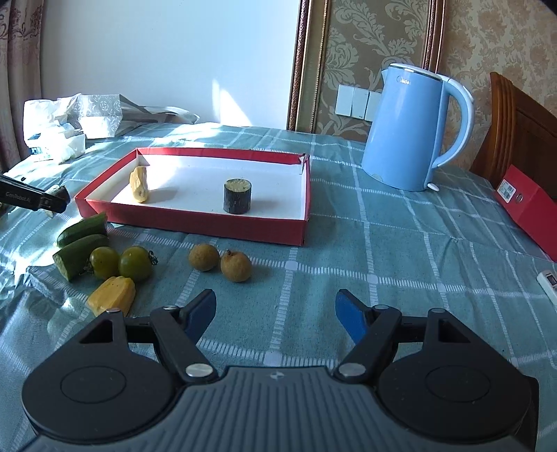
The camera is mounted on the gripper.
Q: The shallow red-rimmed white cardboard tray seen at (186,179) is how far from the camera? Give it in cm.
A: 39.1
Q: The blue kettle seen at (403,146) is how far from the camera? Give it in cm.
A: 41.4
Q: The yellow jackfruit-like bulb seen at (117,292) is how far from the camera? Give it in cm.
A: 18.9
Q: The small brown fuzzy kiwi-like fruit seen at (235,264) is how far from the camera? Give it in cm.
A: 23.4
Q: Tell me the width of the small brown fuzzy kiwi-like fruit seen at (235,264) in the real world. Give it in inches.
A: 1.1
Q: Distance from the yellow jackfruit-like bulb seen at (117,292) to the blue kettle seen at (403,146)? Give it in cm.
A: 47.5
